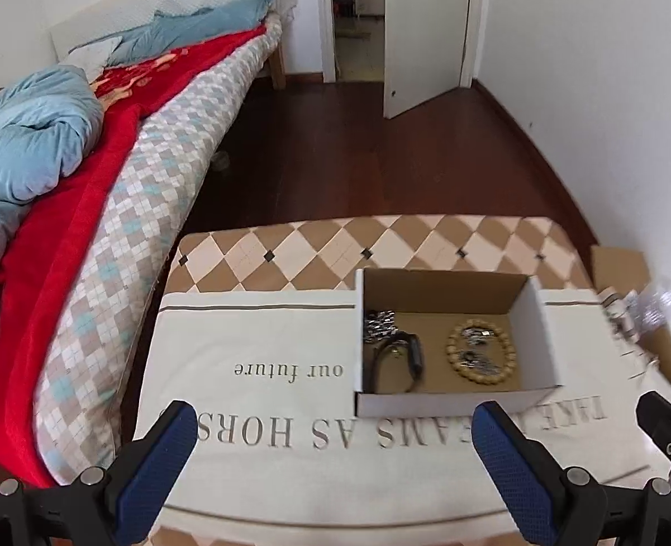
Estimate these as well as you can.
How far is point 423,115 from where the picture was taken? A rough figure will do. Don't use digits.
Sixty-three inches

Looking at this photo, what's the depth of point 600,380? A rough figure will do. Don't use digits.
Twelve inches

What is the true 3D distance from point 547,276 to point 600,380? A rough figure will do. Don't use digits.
Six inches

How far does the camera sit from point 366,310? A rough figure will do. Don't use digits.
Fourteen inches

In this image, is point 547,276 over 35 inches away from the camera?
No

